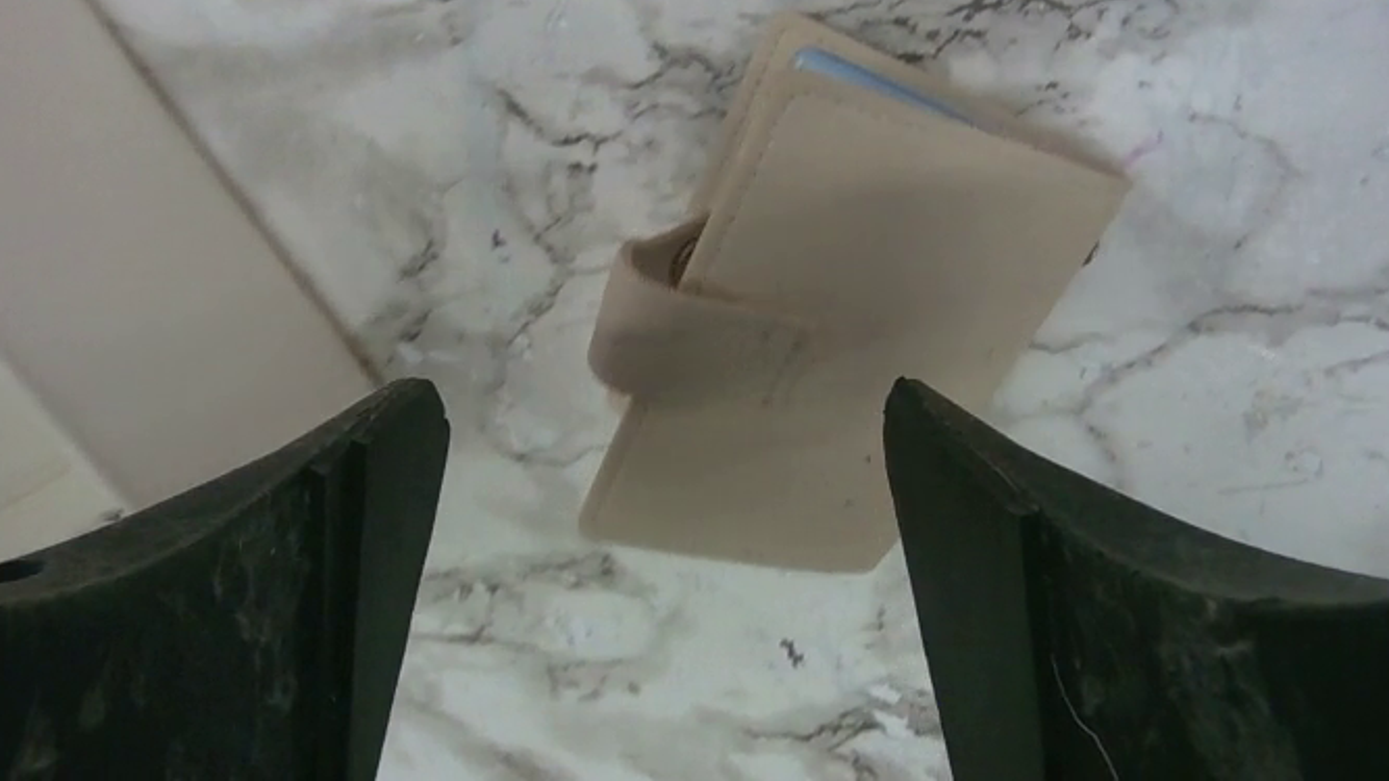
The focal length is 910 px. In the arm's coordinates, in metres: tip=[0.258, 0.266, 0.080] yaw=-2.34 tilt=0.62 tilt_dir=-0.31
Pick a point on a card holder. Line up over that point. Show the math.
Card holder: at (879, 248)
Going straight down, the gripper lands at: (687, 367)
Offset right in the image: about 0.031 m
Offset up in the image: about 0.021 m
Image right, in the arm's axes = (cos(yaw), sin(yaw)) = (cos(-2.34), sin(-2.34)) = (-0.696, -0.718)
Image up, in the arm's axes = (-sin(yaw), cos(yaw)) = (0.718, -0.696)
Move = offset right * image right + offset up * image up = 0.031 * (-0.696, -0.718) + 0.021 * (0.718, -0.696) = (-0.006, -0.037) m
Target = tip + move = (0.258, 0.266) + (-0.006, -0.037) = (0.252, 0.229) m
Distance to move = sqrt((-0.006)^2 + (-0.037)^2) = 0.037 m
Already lined up (within 0.02 m)? 0.037 >= 0.02, so no
